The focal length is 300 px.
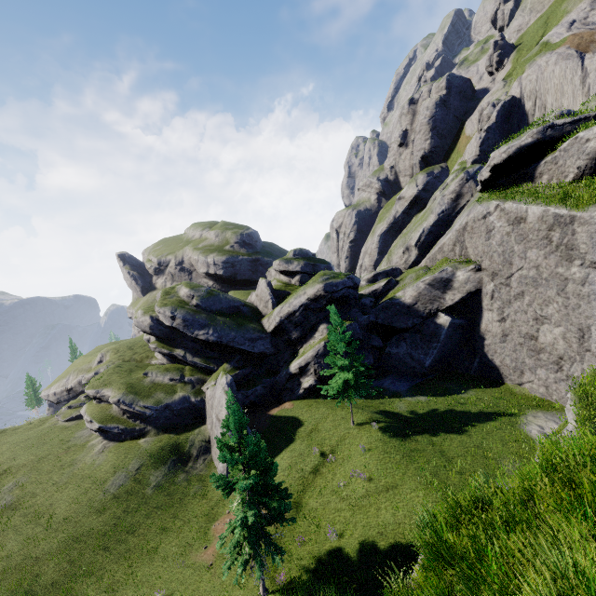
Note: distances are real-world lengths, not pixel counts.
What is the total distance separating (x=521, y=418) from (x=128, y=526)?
32001mm

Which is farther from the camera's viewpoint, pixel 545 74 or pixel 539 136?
pixel 545 74

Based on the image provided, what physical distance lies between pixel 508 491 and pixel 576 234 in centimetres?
2188

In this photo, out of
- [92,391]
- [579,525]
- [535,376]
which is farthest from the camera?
[92,391]

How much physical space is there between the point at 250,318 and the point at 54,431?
27.3m

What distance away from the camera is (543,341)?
25.3m

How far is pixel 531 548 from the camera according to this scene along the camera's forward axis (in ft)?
18.2

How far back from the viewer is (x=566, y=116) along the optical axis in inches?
1091

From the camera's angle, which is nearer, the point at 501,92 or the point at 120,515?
the point at 120,515

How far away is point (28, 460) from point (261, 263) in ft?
143

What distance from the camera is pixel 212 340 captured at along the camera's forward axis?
33.7m

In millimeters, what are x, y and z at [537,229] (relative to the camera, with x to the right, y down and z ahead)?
(19149, -5466, 23797)

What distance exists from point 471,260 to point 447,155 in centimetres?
4463

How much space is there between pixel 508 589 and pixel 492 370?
99.9 ft

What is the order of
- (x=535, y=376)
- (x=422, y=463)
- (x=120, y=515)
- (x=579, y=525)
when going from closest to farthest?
(x=579, y=525), (x=422, y=463), (x=120, y=515), (x=535, y=376)

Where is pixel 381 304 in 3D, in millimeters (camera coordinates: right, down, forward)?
(9606, 805, 34344)

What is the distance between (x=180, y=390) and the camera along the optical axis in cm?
3369

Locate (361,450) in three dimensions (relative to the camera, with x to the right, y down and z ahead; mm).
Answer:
(4843, 11560, 22625)

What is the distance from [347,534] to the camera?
1784 centimetres

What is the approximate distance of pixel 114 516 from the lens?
23797mm

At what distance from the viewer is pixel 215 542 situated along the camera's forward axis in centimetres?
2083

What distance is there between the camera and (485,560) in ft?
20.2

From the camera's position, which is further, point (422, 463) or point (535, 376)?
point (535, 376)
